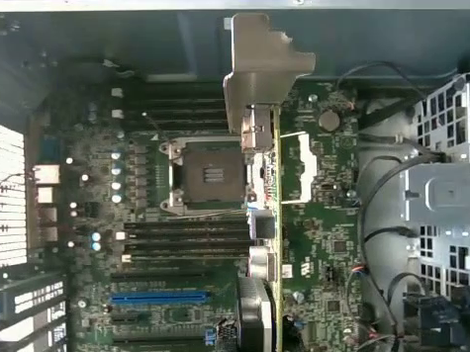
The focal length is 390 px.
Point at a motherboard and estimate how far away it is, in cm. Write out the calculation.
Location: (151, 232)
Opposite edges: (44, 240), (355, 215)
Size in pixels = √((355 − 44)² + (240 − 215)²) = 312 px
Actual size ≈ 29.6 cm
Distance = focal length × actual size / size in pixels = 390 × 29.6 / 312 = 37.0 cm
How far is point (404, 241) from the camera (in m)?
0.397
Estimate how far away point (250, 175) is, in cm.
37.3
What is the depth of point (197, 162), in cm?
37.7
